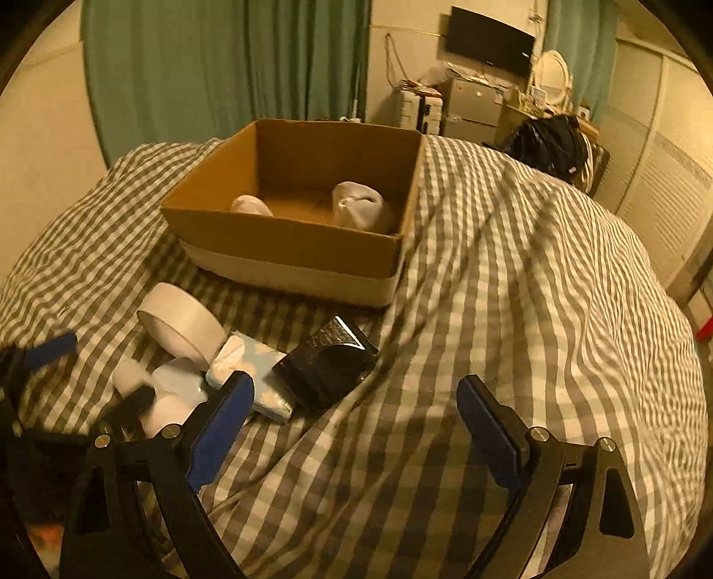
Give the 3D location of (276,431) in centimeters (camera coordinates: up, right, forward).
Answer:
(-9.9, -6.0, 18.4)

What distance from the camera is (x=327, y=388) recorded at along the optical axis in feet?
0.583

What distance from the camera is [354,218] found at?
0.236m

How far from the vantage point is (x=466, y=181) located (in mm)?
347

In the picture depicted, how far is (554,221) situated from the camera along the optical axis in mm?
239

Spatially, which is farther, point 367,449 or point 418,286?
point 418,286

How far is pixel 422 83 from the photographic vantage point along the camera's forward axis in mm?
1497

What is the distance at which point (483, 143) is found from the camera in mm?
1346

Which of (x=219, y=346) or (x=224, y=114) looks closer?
(x=219, y=346)

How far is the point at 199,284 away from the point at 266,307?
8.9cm

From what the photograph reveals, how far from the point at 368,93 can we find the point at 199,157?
6.314 feet

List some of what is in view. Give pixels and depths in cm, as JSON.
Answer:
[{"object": "glossy black pouch", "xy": [329, 370], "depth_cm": 18.2}, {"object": "grey-and-white checked bedcover", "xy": [513, 275], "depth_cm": 21.7}, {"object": "pale blue patterned tissue pack", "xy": [259, 370], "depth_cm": 19.4}, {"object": "brown cardboard box", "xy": [285, 239], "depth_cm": 18.7}, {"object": "white tape roll", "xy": [182, 326], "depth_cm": 16.6}]

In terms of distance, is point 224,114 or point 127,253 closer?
point 127,253

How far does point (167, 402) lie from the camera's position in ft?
0.459

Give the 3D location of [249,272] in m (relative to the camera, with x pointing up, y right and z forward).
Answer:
(0.024, -0.096, 0.233)

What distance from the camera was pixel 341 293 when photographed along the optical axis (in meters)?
0.229

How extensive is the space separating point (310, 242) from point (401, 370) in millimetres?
104

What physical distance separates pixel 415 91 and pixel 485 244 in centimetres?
174.9
